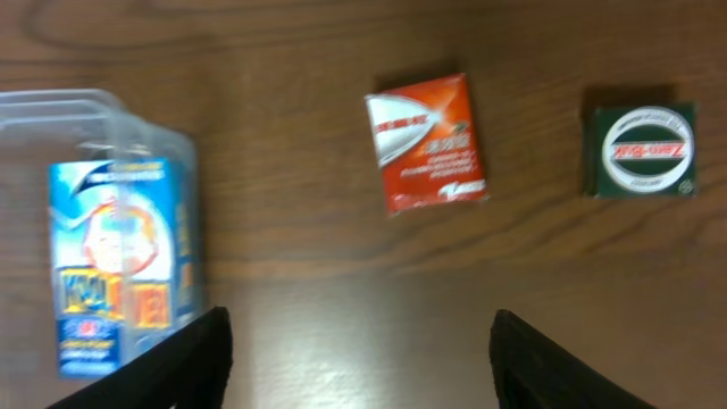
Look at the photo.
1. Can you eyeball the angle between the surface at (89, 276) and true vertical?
Around 90 degrees.
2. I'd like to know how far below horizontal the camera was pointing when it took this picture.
Around 84 degrees.
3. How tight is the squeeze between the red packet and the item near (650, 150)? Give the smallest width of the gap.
Around 7.4 cm.
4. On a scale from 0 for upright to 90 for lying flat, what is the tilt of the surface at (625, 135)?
Around 88 degrees.
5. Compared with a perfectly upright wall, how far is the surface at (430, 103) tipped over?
Around 87 degrees.
